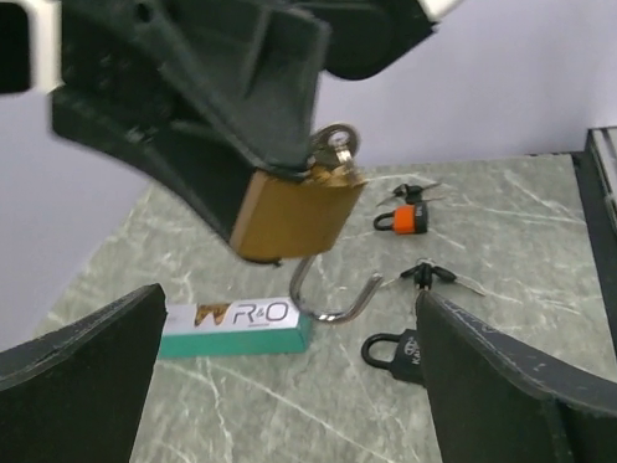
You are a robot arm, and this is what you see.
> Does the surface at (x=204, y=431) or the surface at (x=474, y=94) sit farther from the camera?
The farther one is the surface at (x=474, y=94).
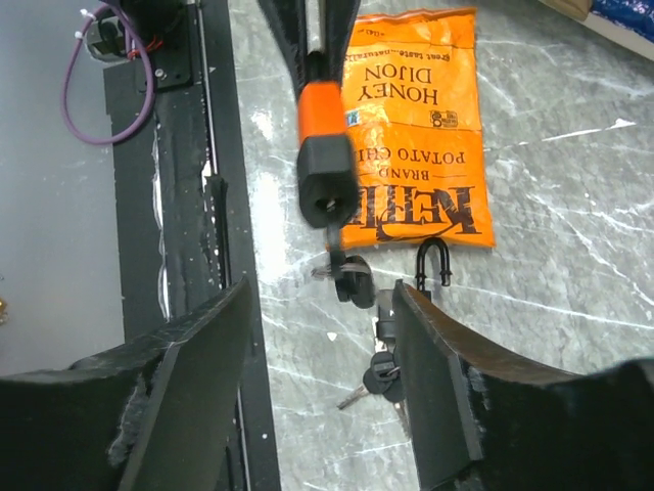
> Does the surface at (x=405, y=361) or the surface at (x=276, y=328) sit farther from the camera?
The farther one is the surface at (x=276, y=328).
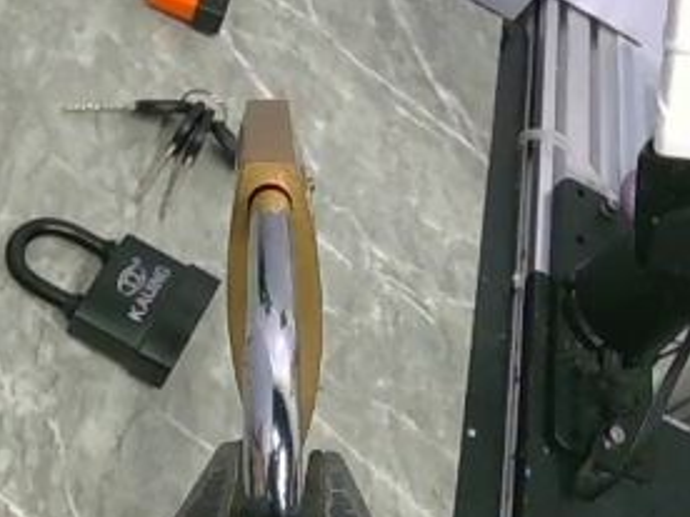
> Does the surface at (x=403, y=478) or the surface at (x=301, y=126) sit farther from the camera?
The farther one is the surface at (x=301, y=126).
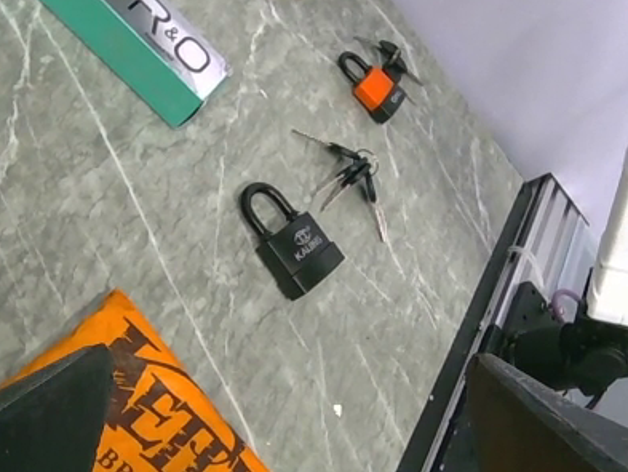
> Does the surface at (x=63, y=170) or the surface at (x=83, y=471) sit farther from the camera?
The farther one is the surface at (x=63, y=170).
